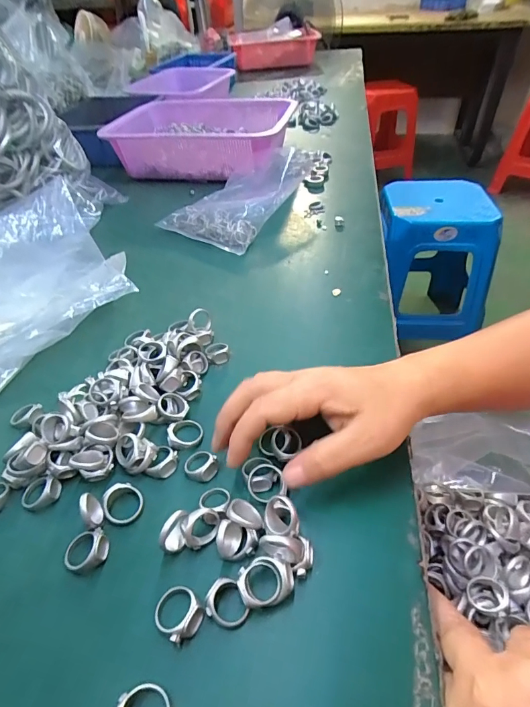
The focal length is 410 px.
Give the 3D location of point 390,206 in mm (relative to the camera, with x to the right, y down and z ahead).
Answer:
(352, -412, 1140)

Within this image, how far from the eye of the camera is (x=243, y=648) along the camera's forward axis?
0.211 meters

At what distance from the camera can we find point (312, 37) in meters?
1.338

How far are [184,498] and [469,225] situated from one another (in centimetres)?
106.3

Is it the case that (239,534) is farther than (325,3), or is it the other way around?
(325,3)

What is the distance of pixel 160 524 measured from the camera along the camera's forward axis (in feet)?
0.863

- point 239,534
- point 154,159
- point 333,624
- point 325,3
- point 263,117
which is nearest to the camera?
point 333,624

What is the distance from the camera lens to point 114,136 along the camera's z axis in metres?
0.670

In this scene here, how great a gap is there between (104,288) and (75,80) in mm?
772

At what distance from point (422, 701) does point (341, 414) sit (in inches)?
5.59

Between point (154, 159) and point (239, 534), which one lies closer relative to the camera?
point (239, 534)

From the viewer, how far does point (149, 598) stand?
0.230 m

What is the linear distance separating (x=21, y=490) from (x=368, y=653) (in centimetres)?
24.4

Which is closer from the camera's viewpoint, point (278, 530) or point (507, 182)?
point (278, 530)

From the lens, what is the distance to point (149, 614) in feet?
0.736

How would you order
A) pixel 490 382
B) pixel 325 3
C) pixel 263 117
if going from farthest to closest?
pixel 325 3 > pixel 263 117 > pixel 490 382

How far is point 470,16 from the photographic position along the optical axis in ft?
5.035

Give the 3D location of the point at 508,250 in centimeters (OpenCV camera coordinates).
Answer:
(97.9, -41.3, 163.7)

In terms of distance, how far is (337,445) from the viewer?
242 mm

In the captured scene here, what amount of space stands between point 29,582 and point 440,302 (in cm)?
161.3

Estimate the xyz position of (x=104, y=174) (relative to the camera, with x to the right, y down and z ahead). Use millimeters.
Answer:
(-284, -319, 725)

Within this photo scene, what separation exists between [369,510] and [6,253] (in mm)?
538

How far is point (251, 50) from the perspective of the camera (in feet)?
4.447
